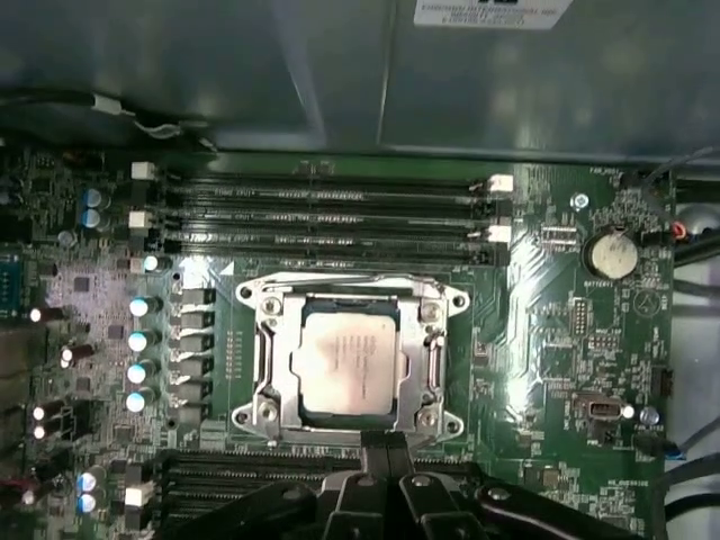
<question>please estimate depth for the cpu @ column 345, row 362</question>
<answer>0.190 m</answer>
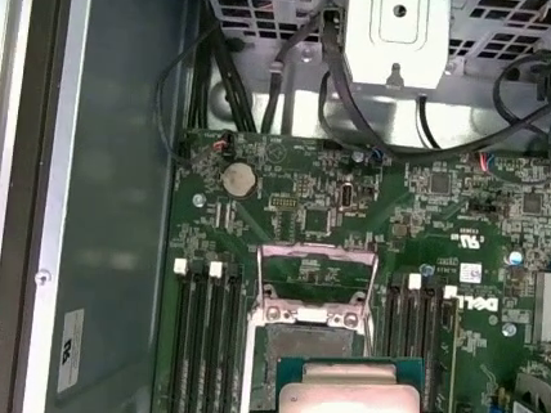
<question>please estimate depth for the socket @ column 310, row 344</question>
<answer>0.301 m</answer>
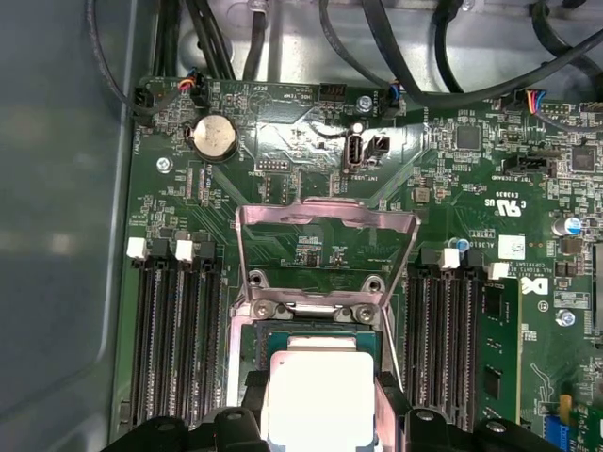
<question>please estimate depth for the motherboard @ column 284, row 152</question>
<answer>0.180 m</answer>
